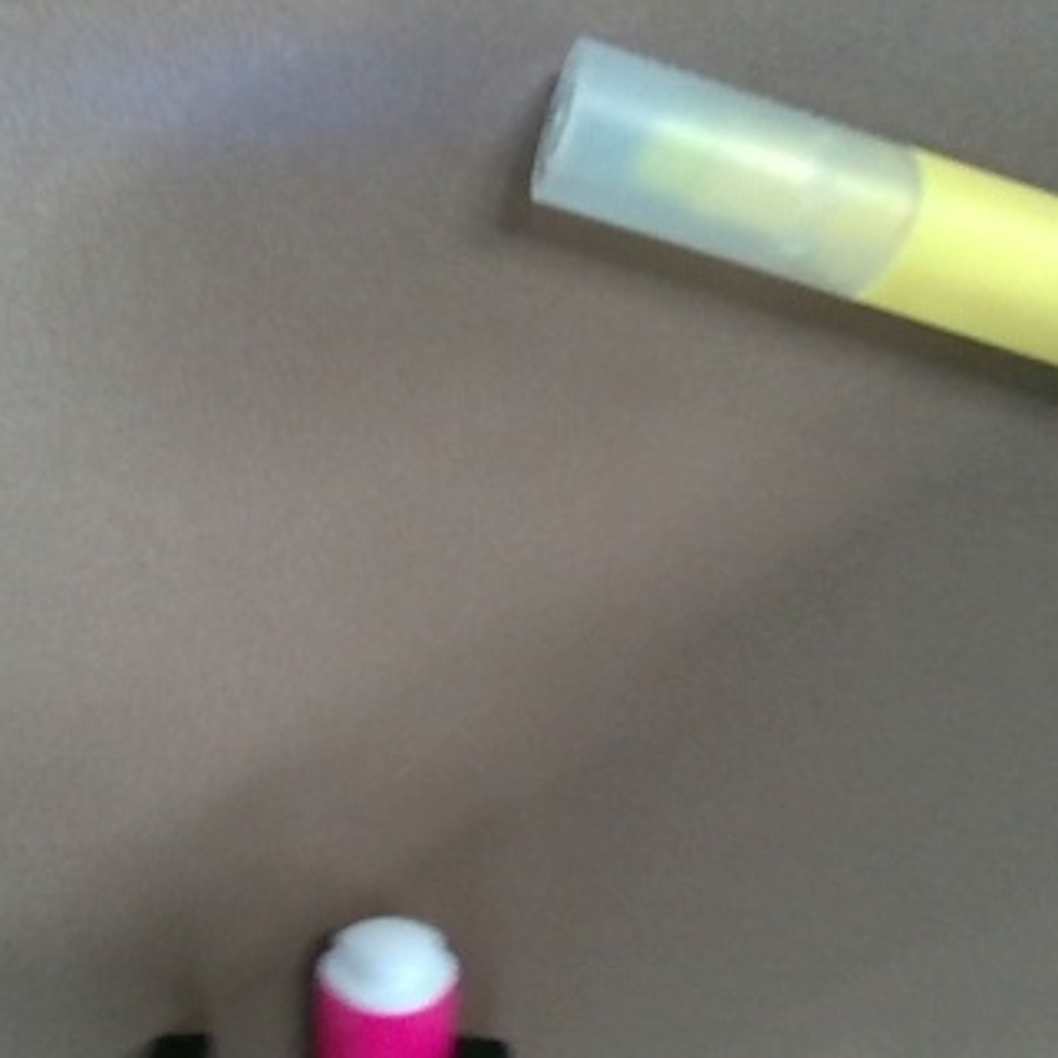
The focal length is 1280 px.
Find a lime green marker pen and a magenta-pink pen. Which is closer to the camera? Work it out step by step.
Lime green marker pen: at (660, 153), depth ≈ 12.1 cm
Magenta-pink pen: at (390, 970), depth ≈ 14.4 cm
Compare the depths: 12.1 < 14.4
Answer: lime green marker pen
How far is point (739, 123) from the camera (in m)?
0.12
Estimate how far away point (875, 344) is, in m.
0.14
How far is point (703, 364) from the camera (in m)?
0.14
